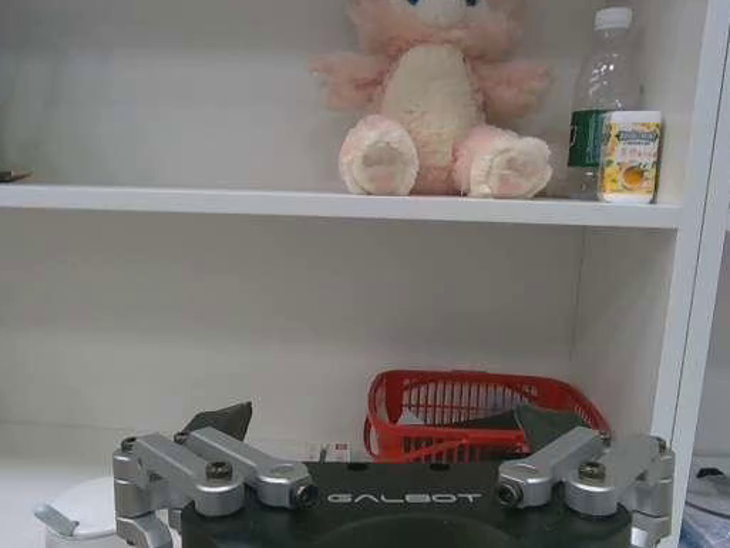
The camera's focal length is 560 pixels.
In this image, the depth of the spot at [693, 187] is roughly 17.6 inches.
The spot at [458, 141] lies at roughly 21.7 inches from the camera.
The camera is separated from the spot at [32, 379] by 30.8 inches.
Relative to the camera, the spot at [63, 514] sits at a depth of 15.9 inches.
